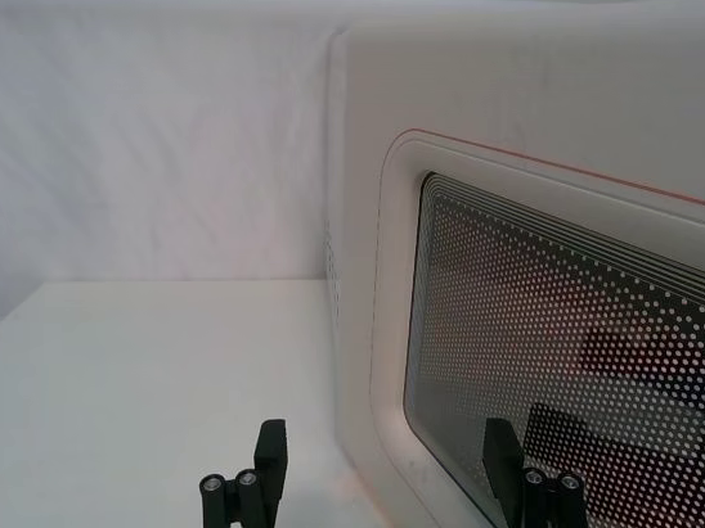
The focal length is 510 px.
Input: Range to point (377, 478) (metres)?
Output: 0.293 m.
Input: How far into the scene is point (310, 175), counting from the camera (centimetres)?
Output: About 53.3 cm from the camera.
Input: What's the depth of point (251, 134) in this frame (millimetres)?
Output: Around 509 mm.
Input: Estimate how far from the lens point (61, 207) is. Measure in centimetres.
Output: It's roughly 52.0 cm from the lens.
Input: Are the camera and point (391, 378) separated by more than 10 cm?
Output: yep
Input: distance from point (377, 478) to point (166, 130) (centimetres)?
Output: Approximately 38.2 cm.
